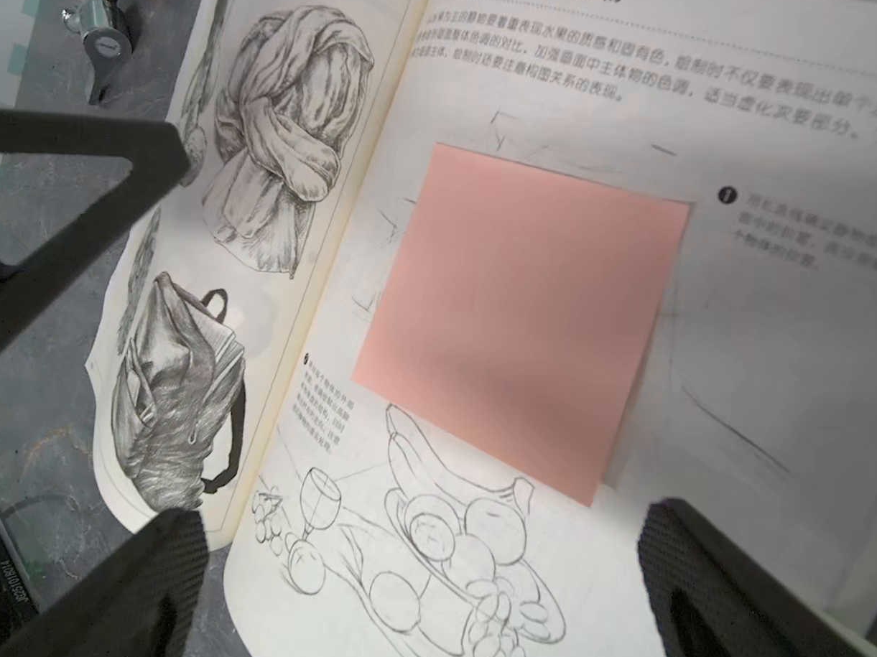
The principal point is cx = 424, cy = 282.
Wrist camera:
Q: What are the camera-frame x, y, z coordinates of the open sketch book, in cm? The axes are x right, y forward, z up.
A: 9.3, 12.2, 4.6
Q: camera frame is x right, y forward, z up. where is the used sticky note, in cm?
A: 3.1, 15.3, -1.3
